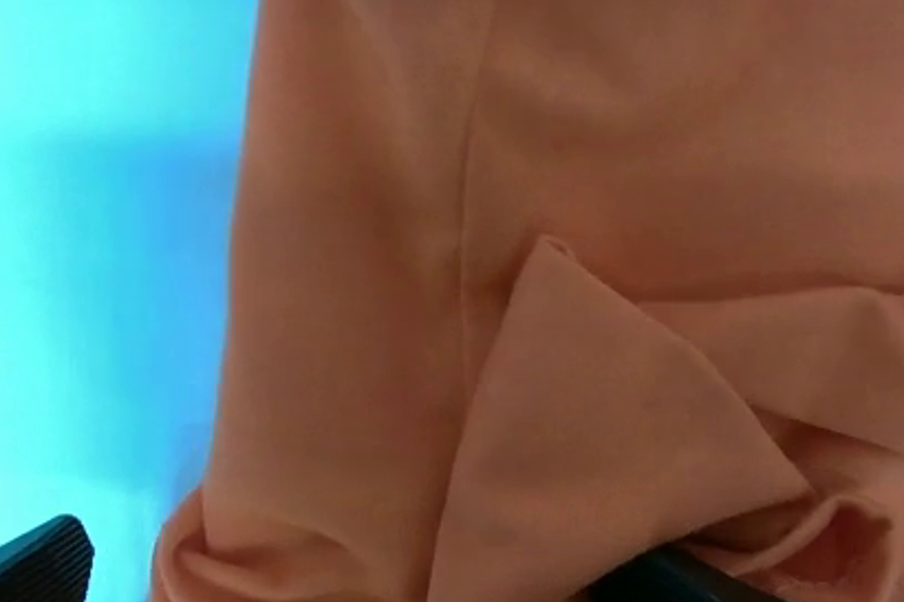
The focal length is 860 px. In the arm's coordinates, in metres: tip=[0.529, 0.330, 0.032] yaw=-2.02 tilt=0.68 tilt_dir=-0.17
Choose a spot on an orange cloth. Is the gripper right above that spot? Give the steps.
Orange cloth: at (638, 219)
Where the gripper would land: (332, 532)
Gap right in the image: about 0.046 m
Gap up in the image: about 0.052 m
Image right, in the arm's axes = (cos(yaw), sin(yaw)) = (cos(-2.02), sin(-2.02)) = (-0.434, -0.901)
Image up, in the arm's axes = (-sin(yaw), cos(yaw)) = (0.901, -0.434)
Move = gap right * image right + gap up * image up = 0.046 * (-0.434, -0.901) + 0.052 * (0.901, -0.434) = (0.027, -0.064) m
Target = tip + move = (0.529, 0.330) + (0.027, -0.064) = (0.556, 0.266) m
Length of the move = sqrt(0.027^2 + (-0.064)^2) = 0.069 m
Lined up (within 0.02 m)? 0.069 >= 0.02, so no
